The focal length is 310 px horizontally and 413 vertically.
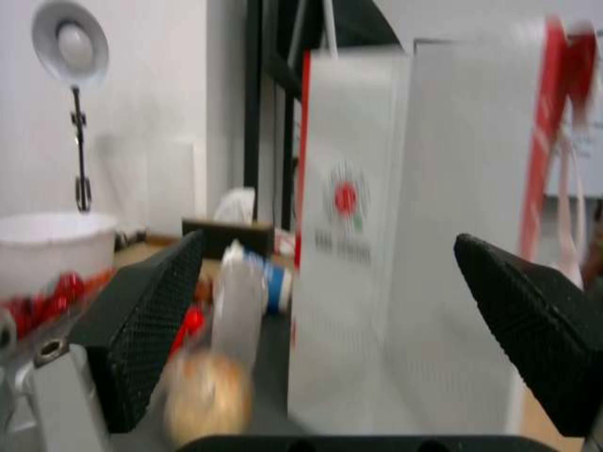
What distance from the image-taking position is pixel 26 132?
92.9 centimetres

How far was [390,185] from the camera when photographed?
22.6 cm

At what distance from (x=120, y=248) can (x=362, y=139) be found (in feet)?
2.523

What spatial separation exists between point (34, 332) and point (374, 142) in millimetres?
470

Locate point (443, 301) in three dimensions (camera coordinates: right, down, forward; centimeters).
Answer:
(9.7, 3.8, 20.9)

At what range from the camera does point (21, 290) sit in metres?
0.468

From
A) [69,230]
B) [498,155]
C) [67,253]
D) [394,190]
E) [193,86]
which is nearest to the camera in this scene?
[498,155]

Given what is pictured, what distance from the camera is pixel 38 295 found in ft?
1.565

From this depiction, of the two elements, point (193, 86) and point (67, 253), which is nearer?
point (67, 253)

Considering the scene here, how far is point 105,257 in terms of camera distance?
1.856 ft

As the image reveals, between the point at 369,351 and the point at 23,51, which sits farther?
the point at 23,51

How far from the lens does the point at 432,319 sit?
0.215 meters

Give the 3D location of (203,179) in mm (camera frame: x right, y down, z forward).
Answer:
(-271, -98, 832)

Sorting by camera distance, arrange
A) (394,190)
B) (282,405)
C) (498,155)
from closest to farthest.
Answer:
(498,155), (394,190), (282,405)

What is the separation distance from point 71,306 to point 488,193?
54.4cm

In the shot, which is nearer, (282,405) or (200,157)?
(282,405)

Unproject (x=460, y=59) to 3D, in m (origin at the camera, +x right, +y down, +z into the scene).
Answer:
(0.098, -0.078, 0.188)

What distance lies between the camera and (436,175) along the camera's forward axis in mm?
204

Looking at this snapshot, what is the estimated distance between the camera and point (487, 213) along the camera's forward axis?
186 millimetres

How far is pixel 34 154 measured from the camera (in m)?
0.935

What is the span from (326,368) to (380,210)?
121 mm

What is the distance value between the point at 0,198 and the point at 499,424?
4.494 ft

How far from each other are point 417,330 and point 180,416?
20.8cm
